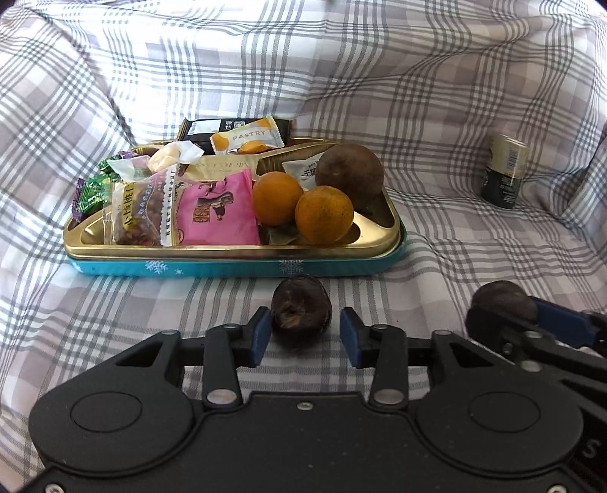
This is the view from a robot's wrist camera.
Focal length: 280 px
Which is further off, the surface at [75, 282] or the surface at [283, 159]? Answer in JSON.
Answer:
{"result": "surface at [283, 159]"}
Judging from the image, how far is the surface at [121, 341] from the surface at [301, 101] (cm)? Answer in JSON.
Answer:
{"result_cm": 30.7}
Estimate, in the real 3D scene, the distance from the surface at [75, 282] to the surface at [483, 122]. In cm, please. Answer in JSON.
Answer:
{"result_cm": 47.9}
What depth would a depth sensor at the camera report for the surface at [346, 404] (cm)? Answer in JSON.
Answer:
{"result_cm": 5.8}
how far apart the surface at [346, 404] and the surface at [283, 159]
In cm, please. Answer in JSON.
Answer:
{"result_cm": 25.2}
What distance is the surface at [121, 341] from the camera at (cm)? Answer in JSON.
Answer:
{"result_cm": 15.3}
